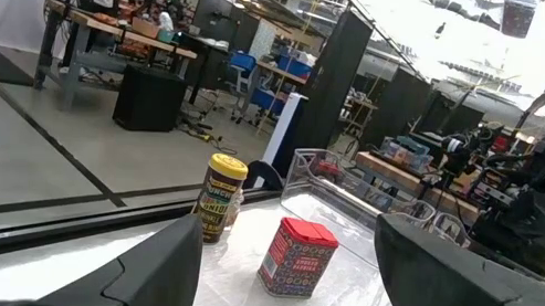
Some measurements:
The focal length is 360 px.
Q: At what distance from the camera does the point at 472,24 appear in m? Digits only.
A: 4.55
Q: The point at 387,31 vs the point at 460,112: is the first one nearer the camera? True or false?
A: false
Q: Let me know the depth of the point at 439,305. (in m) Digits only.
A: 0.07
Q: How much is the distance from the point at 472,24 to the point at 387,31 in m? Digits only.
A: 1.03
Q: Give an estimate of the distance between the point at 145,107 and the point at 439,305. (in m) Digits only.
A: 3.64
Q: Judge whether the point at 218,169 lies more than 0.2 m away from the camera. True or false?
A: true
